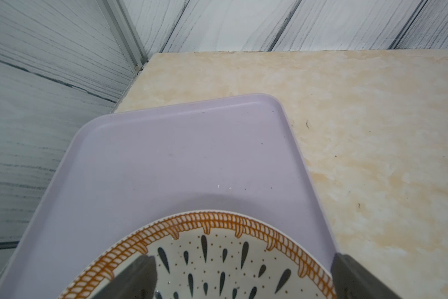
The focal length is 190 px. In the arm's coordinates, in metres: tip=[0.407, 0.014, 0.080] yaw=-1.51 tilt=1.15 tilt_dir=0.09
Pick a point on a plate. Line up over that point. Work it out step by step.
Plate: at (224, 251)
Spot straight below the gripper: (240, 275)
Offset right in the image ≈ -0.012 m
Offset up in the image ≈ 0.015 m
Image right, in the arm's axes = (cos(yaw), sin(yaw)) = (cos(-1.51), sin(-1.51)) = (0.061, -0.998)
Image up, in the arm's axes = (-sin(yaw), cos(yaw)) = (0.998, 0.061)
Move = offset right × image right + offset up × image up = -0.012 × (0.061, -0.998) + 0.015 × (0.998, 0.061) = (0.014, 0.013) m
Goal = tip + move = (0.407, 0.014) + (0.014, 0.013) = (0.421, 0.027) m
Distance to move = √(0.014² + 0.013²) = 0.019 m
Lined up already (within 0.02 m)? 0.019 < 0.02, so yes
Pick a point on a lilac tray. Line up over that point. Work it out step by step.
Lilac tray: at (180, 149)
Spot straight below the gripper: (240, 275)
Offset right in the image ≈ -0.071 m
Offset up in the image ≈ 0.121 m
Image right, in the arm's axes = (cos(yaw), sin(yaw)) = (cos(-1.51), sin(-1.51)) = (0.061, -0.998)
Image up, in the arm's axes = (-sin(yaw), cos(yaw)) = (0.998, 0.061)
Move = offset right × image right + offset up × image up = -0.071 × (0.061, -0.998) + 0.121 × (0.998, 0.061) = (0.116, 0.078) m
Goal = tip + move = (0.407, 0.014) + (0.116, 0.078) = (0.523, 0.092) m
Distance to move = √(0.116² + 0.078²) = 0.140 m
Lined up already (within 0.02 m)? 0.140 ≥ 0.02, so no
